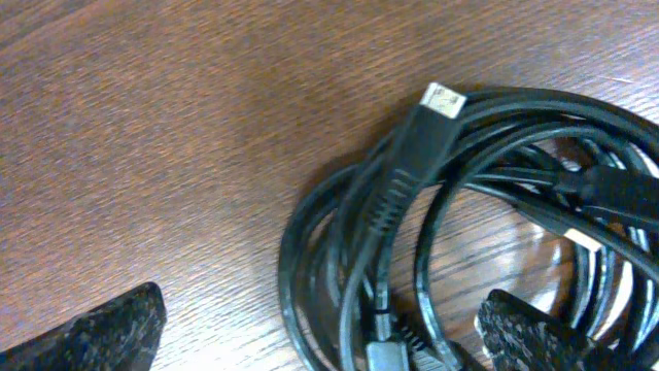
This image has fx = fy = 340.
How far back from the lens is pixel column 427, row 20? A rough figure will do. 5 inches.
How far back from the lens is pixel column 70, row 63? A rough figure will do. 5 inches.
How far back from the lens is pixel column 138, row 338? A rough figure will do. 3 inches.
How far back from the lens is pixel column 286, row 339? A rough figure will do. 6 inches.
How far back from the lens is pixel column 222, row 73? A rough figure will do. 5 inches.
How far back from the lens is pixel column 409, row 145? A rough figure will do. 4 inches.
